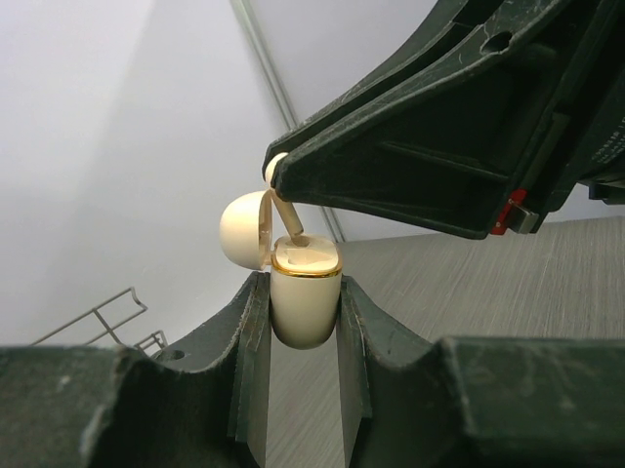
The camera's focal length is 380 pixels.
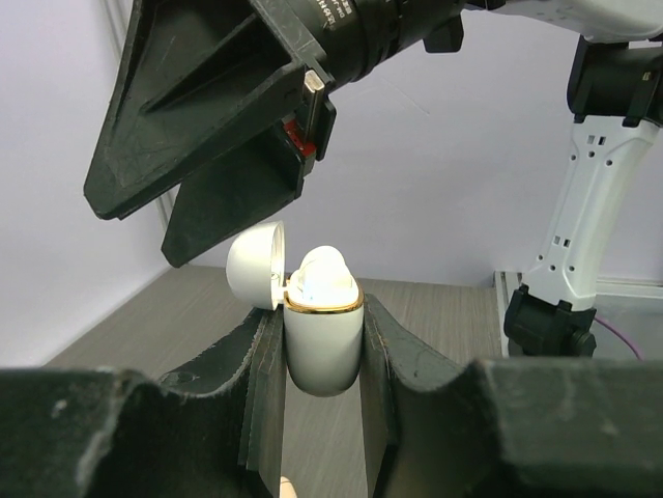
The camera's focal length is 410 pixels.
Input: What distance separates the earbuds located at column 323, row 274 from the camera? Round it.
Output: 4 inches
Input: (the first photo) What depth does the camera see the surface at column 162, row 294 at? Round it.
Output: 30 inches
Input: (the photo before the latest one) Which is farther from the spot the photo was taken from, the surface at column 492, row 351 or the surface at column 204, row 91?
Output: the surface at column 204, row 91
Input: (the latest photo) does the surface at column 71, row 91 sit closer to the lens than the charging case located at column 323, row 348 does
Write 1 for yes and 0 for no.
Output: 0
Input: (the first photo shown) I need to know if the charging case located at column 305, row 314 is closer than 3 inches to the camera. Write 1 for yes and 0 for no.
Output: 0
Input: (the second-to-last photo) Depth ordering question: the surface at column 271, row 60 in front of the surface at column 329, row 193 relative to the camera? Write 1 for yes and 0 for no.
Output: 0
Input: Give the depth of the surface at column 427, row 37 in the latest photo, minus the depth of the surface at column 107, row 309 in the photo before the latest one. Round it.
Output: -18 inches
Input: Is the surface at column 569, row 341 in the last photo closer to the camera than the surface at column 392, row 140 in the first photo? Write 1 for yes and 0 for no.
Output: 0
